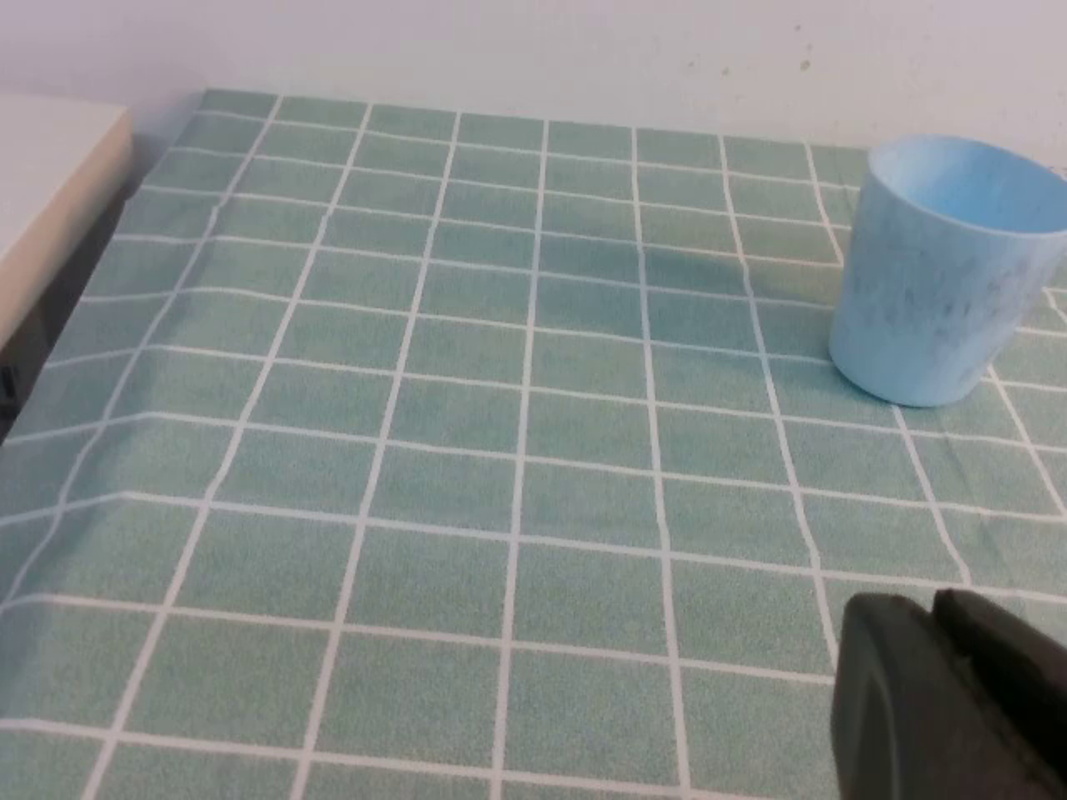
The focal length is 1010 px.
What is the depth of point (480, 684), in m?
0.29
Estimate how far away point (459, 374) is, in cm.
40.8
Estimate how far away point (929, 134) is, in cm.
61.5
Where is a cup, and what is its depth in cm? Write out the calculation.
Location: (957, 249)
Endpoints: (924, 405), (980, 144)
Size in the image = √((980 - 924)² + (405 - 144)²) = 267 px
Actual size ≈ 10.6 cm
Depth = focal length × actual size / size in the image = 1010 × 10.6 / 267 = 40.1 cm
